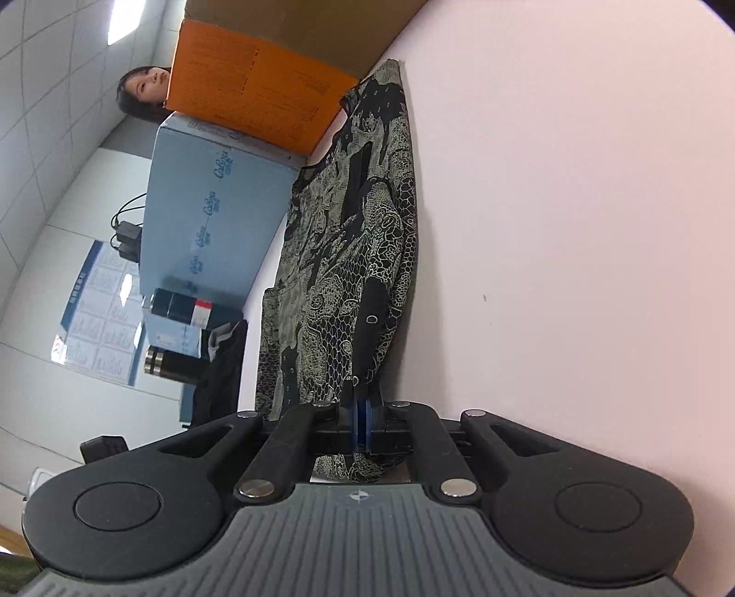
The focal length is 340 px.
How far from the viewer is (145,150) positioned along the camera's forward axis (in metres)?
3.21

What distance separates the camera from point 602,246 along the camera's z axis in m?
0.08

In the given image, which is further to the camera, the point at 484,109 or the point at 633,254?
the point at 484,109

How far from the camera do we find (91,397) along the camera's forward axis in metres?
2.24

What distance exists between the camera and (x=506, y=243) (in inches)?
4.85

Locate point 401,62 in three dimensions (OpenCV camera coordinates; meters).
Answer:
(0.046, -0.254, 0.289)

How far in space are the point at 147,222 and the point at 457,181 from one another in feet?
2.21

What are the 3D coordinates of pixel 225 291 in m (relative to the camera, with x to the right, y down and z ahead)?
(-0.316, -0.039, 0.788)

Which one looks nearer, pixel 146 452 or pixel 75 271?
pixel 146 452

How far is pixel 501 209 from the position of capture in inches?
5.09

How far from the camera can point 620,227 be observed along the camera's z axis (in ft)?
0.26

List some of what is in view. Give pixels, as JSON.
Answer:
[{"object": "person", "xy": [142, 92]}]

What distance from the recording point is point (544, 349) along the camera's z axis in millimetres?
97

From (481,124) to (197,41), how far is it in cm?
46.7

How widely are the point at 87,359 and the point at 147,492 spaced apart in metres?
3.31

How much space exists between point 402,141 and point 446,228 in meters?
0.09

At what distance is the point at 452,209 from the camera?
0.16 meters

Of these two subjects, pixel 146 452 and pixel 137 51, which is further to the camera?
pixel 137 51
